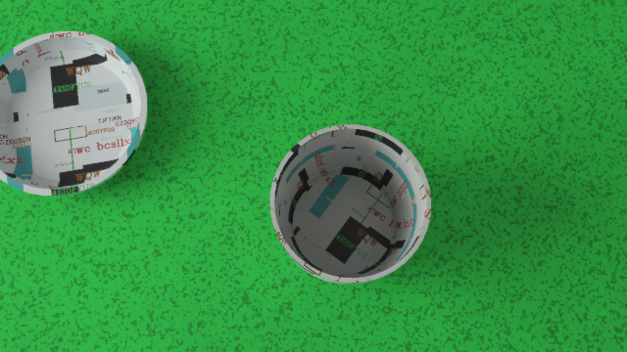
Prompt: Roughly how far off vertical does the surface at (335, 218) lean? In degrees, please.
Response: 90°.

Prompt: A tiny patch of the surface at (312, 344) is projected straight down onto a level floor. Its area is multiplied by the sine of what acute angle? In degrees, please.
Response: 90°.

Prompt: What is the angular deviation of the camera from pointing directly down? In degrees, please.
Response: 14°.

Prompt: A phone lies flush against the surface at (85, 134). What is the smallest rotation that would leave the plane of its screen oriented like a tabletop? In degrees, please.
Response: 0°.

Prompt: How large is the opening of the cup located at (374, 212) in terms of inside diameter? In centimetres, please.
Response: 7.0 cm.

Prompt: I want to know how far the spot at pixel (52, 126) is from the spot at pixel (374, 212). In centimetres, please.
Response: 19.4 cm.

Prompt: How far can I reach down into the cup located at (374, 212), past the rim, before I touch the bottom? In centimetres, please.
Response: 6.6 cm.

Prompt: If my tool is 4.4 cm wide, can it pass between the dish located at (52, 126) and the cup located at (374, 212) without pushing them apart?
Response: Yes.

